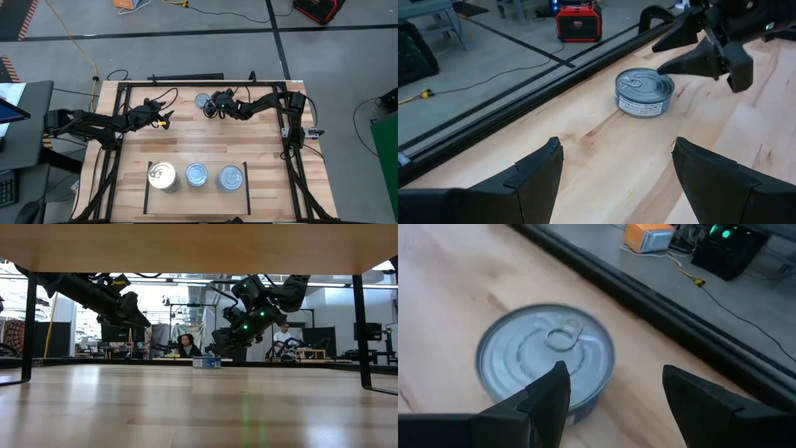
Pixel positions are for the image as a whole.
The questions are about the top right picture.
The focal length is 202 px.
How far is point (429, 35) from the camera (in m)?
2.518
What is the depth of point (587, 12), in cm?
230.9
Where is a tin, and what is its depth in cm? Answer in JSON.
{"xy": [644, 93], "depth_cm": 28.9}
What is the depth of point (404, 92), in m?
1.900
